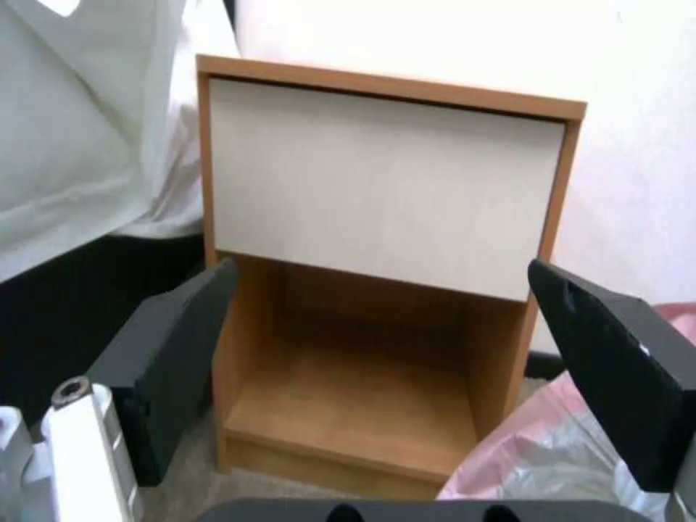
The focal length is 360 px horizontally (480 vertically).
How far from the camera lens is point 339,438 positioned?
50.9 cm

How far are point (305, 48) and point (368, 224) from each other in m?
0.385

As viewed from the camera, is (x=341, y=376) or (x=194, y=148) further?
(x=341, y=376)

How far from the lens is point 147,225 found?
1.288 ft

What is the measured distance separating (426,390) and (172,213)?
437mm

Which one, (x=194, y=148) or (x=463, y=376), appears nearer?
(x=194, y=148)

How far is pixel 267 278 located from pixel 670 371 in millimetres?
590

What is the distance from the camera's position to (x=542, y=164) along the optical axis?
0.348 metres

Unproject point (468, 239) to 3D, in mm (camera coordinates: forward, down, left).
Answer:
(379, -16, -129)

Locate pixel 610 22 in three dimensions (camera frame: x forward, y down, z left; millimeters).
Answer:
(578, -295, -434)

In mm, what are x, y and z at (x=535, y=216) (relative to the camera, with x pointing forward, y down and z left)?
(364, -34, -194)

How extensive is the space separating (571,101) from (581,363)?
0.956 feet

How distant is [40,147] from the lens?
0.703ft

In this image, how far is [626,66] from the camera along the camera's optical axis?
23.34 inches

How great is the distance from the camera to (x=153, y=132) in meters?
0.256

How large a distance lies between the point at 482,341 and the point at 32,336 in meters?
0.534

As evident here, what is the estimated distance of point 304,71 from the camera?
0.337m

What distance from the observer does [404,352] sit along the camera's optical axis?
0.670 metres

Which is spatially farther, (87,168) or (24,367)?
(24,367)

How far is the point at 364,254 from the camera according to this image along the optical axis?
399 millimetres

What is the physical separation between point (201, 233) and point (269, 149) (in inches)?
7.22

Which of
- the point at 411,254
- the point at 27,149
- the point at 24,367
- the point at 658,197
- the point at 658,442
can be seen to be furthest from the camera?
the point at 658,197

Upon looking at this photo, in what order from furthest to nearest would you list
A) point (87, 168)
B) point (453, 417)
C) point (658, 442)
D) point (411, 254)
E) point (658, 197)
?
point (658, 197)
point (453, 417)
point (411, 254)
point (87, 168)
point (658, 442)
